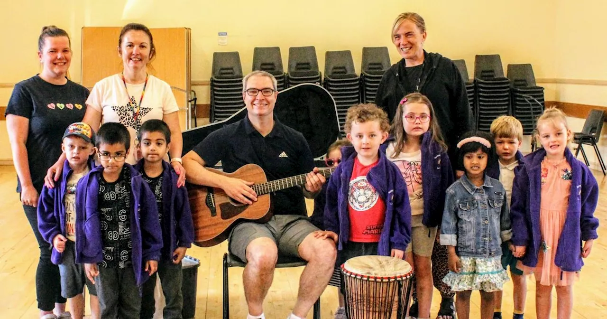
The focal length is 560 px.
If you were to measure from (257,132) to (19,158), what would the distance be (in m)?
1.17

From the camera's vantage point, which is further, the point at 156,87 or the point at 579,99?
the point at 579,99

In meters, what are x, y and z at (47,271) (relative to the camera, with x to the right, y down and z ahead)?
(-1.28, 0.56, 2.78)

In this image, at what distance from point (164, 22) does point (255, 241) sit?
19.8 feet

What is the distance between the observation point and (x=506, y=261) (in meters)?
2.76

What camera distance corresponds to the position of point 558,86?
28.0 ft

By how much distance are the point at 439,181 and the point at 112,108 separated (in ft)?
5.32

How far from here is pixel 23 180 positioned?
2697 millimetres

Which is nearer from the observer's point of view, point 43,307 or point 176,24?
point 43,307

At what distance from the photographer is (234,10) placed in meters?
7.98

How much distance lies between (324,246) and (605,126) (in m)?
6.22

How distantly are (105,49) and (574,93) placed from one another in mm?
6691

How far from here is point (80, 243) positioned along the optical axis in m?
2.39

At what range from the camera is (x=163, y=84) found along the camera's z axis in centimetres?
283

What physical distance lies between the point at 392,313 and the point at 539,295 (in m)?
0.87

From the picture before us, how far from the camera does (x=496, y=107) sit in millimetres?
7766

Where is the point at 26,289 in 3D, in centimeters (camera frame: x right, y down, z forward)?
(-172, 81, 345)

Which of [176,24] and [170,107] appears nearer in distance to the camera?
[170,107]

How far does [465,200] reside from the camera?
262 cm

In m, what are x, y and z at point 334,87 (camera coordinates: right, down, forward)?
(0.42, -0.97, 7.47)

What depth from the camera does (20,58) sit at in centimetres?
795
